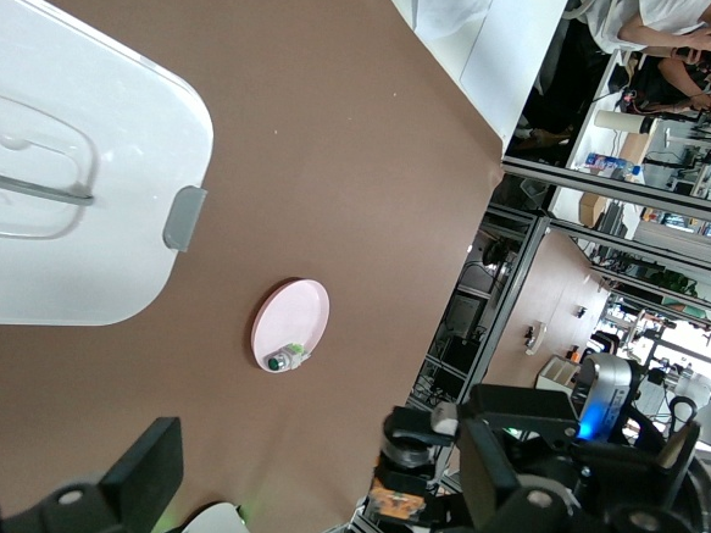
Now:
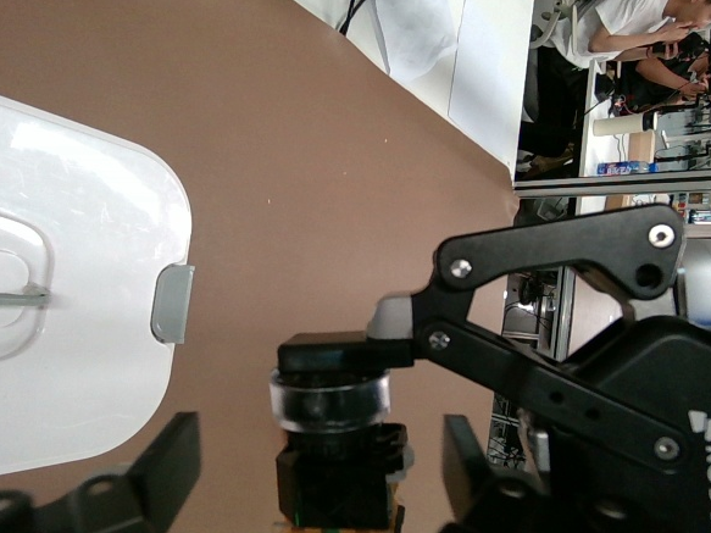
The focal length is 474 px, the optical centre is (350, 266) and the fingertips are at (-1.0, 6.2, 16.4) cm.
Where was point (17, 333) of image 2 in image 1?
[61, 220]
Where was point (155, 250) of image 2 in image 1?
[178, 172]
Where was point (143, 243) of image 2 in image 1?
[170, 164]
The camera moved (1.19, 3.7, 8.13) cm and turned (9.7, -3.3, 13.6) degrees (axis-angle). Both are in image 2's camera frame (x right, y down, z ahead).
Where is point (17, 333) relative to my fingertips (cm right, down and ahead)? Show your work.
Same point in image 1: (61, 220)
Lens distortion: small
Corrected for the turn = (61, 220) rotated by (-9.7, 3.3, -13.6) degrees = (101, 364)
Disparity in x = 101 - 17 = 84 px
Pixels from centre = 101 - 350 = -249 px
Depth = (focal length * move right - pixels from centre * move ahead) / disparity = (474 * 1.19 - (-249) * 8.13) / 84 = (564.06 - (-2024.37)) / 84 = 2588.43 / 84 = 30.8 cm
Right of the camera ~ -21.9 cm
Down from the camera ~ 4.4 cm
Offset = (right, down, depth) - fingertips = (-21.9, 4.4, 30.8) - (-1.0, 6.2, 16.4) = (-20.9, -1.8, 14.4) cm
Between the fingers? no
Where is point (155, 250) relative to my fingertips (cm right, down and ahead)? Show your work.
Same point in image 1: (178, 172)
Lens distortion: small
Corrected for the turn = (178, 172) rotated by (-9.7, 3.3, -13.6) degrees = (203, 292)
Disparity in x = 203 - 155 = 48 px
Pixels from centre = 203 - 350 = -147 px
Depth = (focal length * move right - pixels from centre * move ahead) / disparity = (474 * 1.19 - (-147) * 8.13) / 48 = (564.06 - (-1195.11)) / 48 = 1759.17 / 48 = 36.6 cm
Right of the camera = (x - centre x) * depth / focal length = (155 - 350) * 36.6 / 474 = -15.1 cm
Down from the camera = (y - centre y) * depth / focal length = (250 - 266) * 36.6 / 474 = -1.2 cm
Offset = (right, down, depth) - fingertips = (-15.1, -1.2, 36.6) - (-1.0, 6.2, 16.4) = (-14.1, -7.4, 20.2) cm
Between the fingers? no
